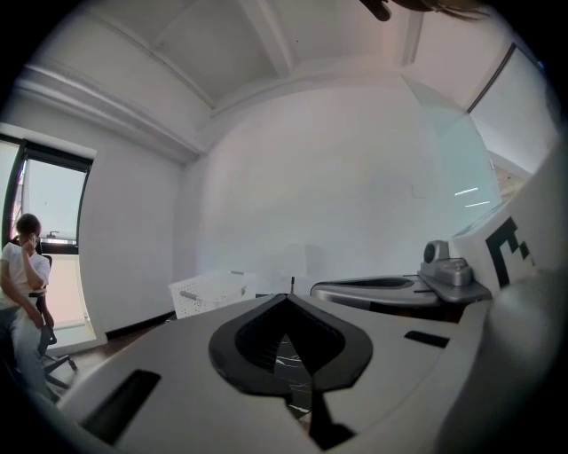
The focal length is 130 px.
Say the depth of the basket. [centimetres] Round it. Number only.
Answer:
63
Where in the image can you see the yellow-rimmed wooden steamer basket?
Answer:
not in the image
